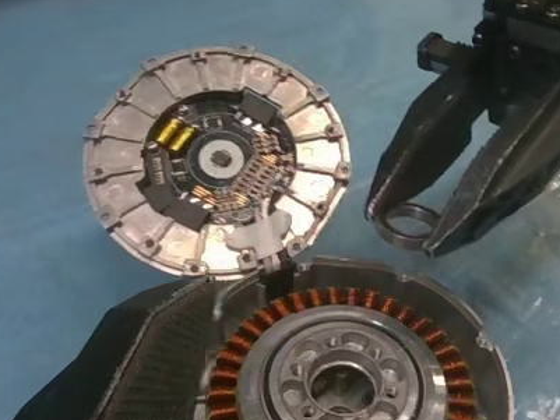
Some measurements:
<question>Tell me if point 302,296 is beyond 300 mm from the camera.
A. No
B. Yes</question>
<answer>A</answer>
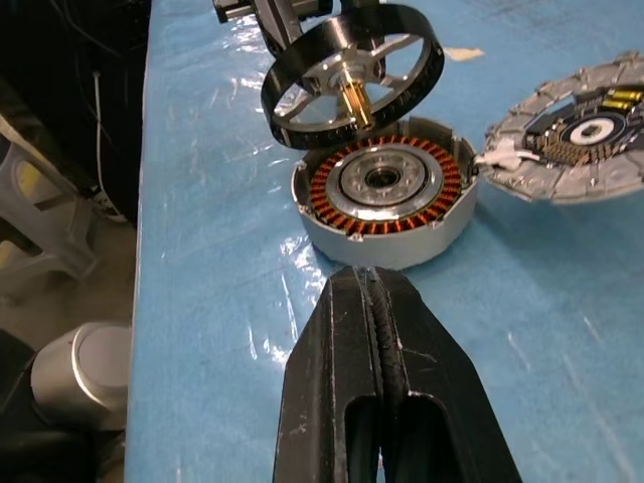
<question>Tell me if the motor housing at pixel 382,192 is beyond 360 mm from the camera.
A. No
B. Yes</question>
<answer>A</answer>
